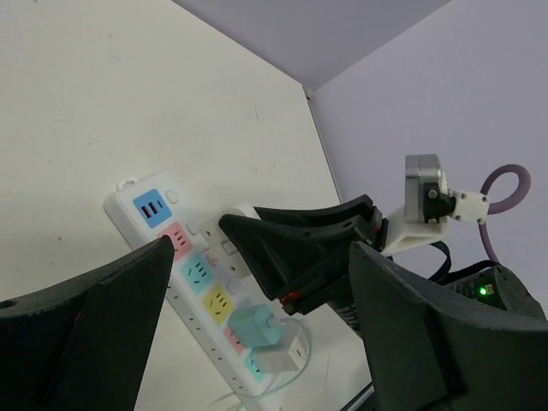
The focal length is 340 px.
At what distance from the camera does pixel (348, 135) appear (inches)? 34.1 inches from the camera.
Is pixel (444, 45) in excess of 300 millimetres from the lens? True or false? True
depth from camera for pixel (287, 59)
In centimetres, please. I'd say 77.4 centimetres.
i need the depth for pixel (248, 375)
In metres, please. 0.366 metres or so.
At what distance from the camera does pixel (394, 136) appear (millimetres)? It's 791 millimetres away.
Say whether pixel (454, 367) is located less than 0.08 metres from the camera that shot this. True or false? True
